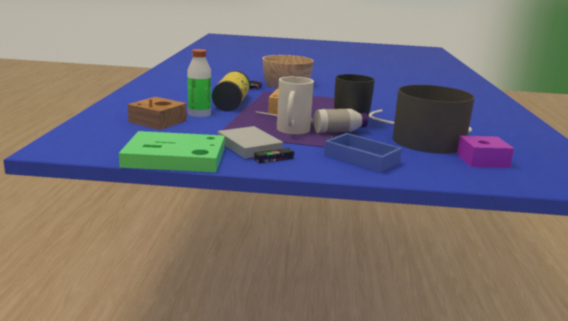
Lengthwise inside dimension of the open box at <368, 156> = 0.11 m
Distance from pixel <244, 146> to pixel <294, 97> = 0.18 m
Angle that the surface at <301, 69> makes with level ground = 84°
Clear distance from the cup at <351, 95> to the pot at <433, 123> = 0.07 m
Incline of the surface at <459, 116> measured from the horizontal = 90°
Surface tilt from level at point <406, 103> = 90°
